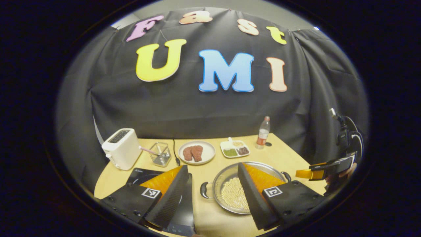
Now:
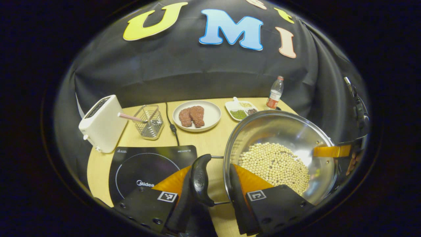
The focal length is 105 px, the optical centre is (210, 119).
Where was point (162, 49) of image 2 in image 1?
[170, 97]
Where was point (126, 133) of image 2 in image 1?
[141, 159]
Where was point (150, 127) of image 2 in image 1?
[161, 158]
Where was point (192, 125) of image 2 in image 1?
[192, 159]
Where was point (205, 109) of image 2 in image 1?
[204, 148]
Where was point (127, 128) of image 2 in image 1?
[142, 155]
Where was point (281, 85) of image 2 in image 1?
[268, 124]
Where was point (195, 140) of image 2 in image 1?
[193, 170]
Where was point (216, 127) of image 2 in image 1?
[210, 162]
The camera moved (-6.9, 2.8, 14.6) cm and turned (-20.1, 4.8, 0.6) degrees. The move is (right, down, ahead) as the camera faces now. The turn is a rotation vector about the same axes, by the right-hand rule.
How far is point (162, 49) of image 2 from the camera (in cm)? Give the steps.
Match in image 1: (170, 97)
Lens distortion: too large to triangulate
Estimated depth ≈ 36.6 cm
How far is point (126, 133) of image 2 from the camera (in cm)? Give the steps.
Match in image 1: (141, 159)
Lens distortion: too large to triangulate
Estimated depth ≈ 37.2 cm
